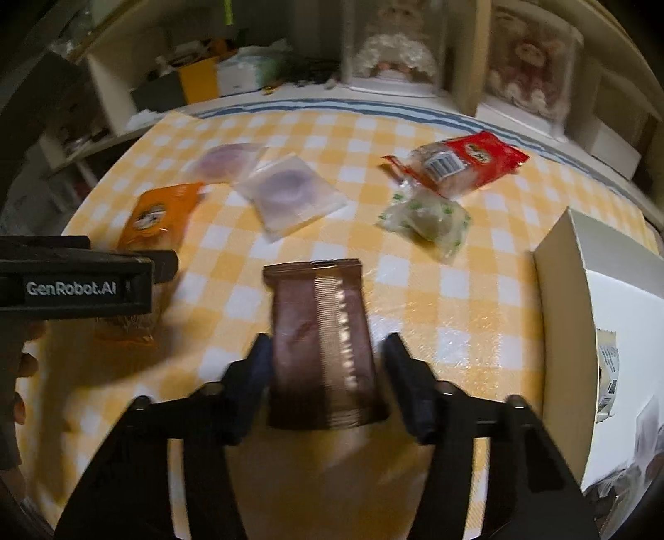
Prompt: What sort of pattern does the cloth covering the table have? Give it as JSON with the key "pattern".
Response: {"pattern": "checked"}

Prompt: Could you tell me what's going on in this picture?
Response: Black gripper fingers are positioned on either side of a brown wrapped item on a table, with several other small packets around it and a white box to the right.

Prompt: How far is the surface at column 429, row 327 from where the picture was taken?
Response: The surface at column 429, row 327 sits about 123 mm away.

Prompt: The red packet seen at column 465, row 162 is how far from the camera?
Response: 151 mm.

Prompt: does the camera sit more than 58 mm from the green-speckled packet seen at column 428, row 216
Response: Yes

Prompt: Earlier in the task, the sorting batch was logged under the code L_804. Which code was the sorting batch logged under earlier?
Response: The sorting batch was logged under L_804.

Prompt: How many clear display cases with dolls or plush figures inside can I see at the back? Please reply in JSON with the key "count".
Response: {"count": 2}

